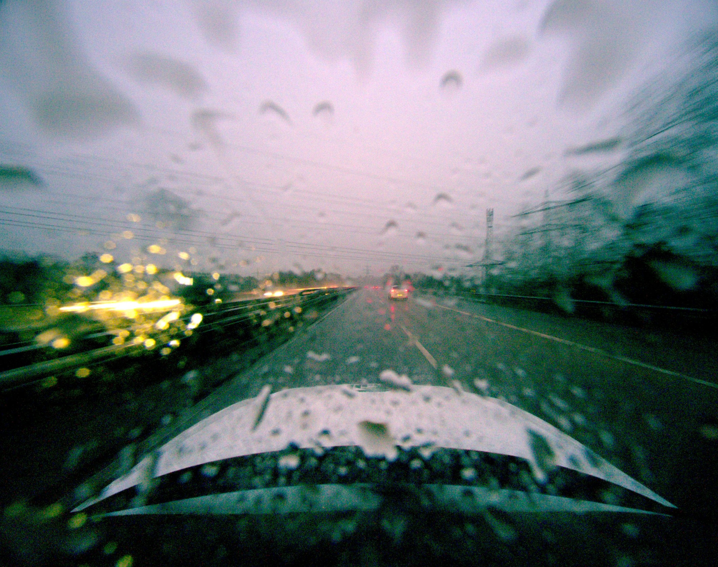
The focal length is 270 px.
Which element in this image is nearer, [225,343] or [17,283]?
[225,343]

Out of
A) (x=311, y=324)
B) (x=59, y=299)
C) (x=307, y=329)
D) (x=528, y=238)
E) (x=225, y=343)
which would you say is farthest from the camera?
(x=528, y=238)

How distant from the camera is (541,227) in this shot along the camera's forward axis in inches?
926

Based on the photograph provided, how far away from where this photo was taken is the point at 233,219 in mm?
5187

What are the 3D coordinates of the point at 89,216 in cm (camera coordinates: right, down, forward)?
(-440, -104, 432)

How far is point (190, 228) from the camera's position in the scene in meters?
4.88

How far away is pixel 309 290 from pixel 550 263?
22.6 m

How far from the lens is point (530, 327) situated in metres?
8.97

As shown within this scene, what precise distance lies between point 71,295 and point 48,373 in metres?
21.5

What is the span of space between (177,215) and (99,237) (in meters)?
1.16

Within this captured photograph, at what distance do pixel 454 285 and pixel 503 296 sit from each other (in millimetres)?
18536

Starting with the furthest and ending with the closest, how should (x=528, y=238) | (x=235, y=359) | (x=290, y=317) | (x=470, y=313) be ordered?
(x=528, y=238) → (x=470, y=313) → (x=290, y=317) → (x=235, y=359)

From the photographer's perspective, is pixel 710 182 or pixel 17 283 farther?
pixel 17 283

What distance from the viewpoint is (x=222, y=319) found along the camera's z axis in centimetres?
627

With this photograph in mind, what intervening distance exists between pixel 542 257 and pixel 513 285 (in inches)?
172

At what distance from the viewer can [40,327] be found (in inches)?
147

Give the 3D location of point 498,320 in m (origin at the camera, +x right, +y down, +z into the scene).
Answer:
(5.33, 1.53, 10.67)

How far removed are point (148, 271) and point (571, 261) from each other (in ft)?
90.4

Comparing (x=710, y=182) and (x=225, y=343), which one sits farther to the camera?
(x=710, y=182)

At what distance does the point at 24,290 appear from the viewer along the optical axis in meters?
16.9

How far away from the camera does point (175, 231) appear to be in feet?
15.9

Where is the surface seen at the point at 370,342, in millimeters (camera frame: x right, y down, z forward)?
(178, 1594, 7142)

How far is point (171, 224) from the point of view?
15.7 feet
